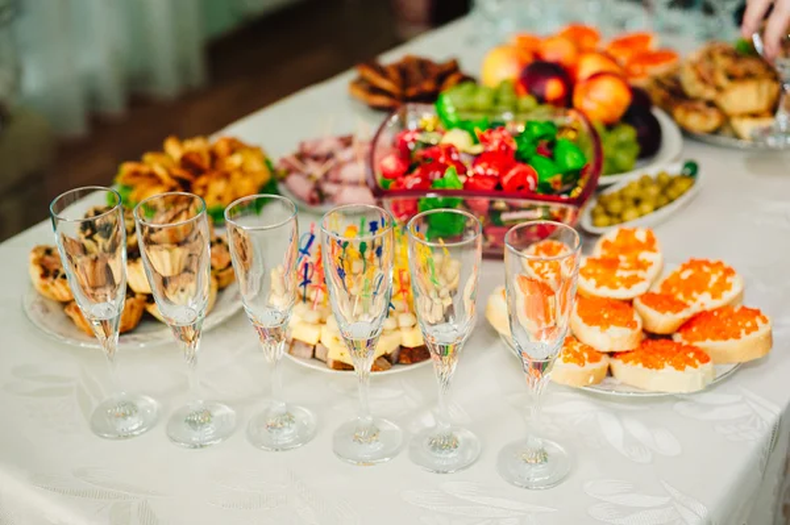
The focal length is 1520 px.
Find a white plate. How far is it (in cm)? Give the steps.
Location: (628, 390)
Edges: (512, 353), (728, 376)
Apparent size = sqrt((728 - 512)^2 + (376 - 353)^2) = 217 px
Actual size: about 18.6 cm
Distance = focal length * actual size / apparent size = 1520 * 18.6 / 217 = 130.3 cm
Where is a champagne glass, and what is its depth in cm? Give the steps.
Location: (537, 337)
Edges: (532, 487), (543, 221)
Apparent size = sqrt((543 - 532)^2 + (487 - 221)^2) = 266 px
Actual size: about 20.7 cm
Distance = focal length * actual size / apparent size = 1520 * 20.7 / 266 = 118.3 cm
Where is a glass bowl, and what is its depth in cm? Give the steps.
Location: (491, 199)
Edges: (368, 173), (597, 180)
Apparent size = sqrt((597 - 368)^2 + (180 - 173)^2) = 229 px
Actual size: about 22.6 cm
Distance = focal length * actual size / apparent size = 1520 * 22.6 / 229 = 150.0 cm
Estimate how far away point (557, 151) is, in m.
1.534
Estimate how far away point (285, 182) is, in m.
1.669
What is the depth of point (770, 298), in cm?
144.1
